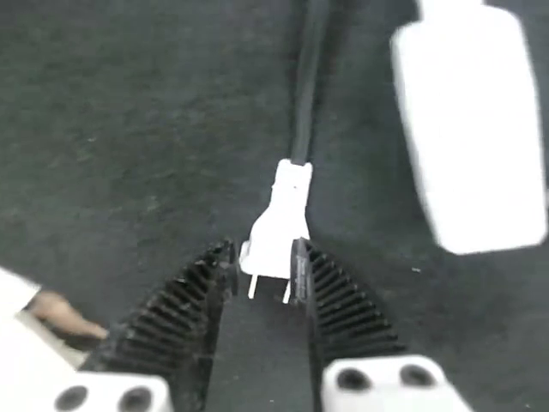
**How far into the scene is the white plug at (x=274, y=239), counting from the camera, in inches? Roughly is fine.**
5

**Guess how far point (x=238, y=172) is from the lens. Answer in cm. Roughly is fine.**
12

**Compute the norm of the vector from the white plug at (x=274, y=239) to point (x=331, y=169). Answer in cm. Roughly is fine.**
3

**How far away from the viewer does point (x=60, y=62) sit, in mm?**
112

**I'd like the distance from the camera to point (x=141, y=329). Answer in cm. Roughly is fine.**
9

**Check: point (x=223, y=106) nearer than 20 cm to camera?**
yes

